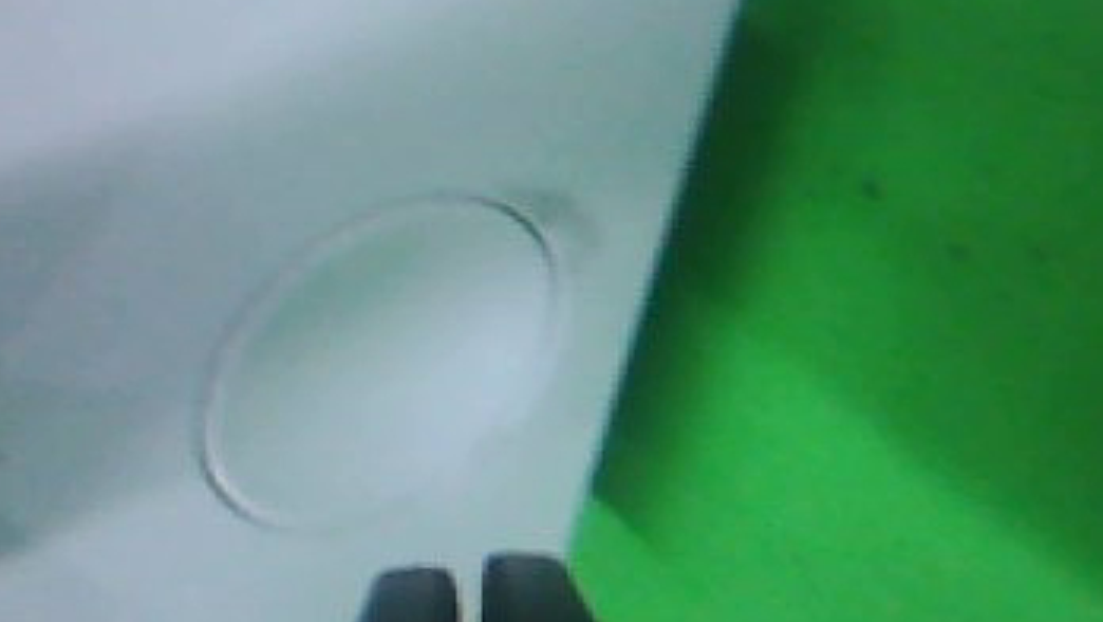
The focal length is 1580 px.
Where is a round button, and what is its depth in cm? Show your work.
Pixel: (400, 347)
Edge pixels: (227, 497), (533, 231)
Size in pixels = √((533 − 227)² + (497 − 231)²) = 405 px
True size ≈ 3.4 cm
Distance = focal length × true size ÷ size in pixels = 1580 × 3.4 ÷ 405 = 13.3 cm
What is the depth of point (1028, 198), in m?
0.132
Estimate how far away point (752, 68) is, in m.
0.157
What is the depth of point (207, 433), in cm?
12.7
